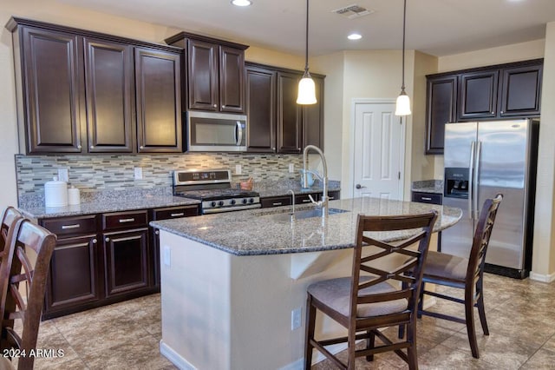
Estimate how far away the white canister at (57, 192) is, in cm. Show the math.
Opposite edges: (55, 176), (55, 207)
Real span ~ 26.4 cm
Span in pixels = 207 - 176 = 31 px
Focal length ~ 390 px
Depth = focal length * real span / span in pixels = 390 * 26.4 / 31 = 332.1 cm
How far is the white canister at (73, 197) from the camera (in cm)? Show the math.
Opposite edges: (72, 185), (73, 205)
Real span ~ 17.9 cm
Span in pixels = sqrt((73 - 72)**2 + (205 - 185)**2) = 20 px
Depth = focal length * real span / span in pixels = 390 * 17.9 / 20 = 349.0 cm
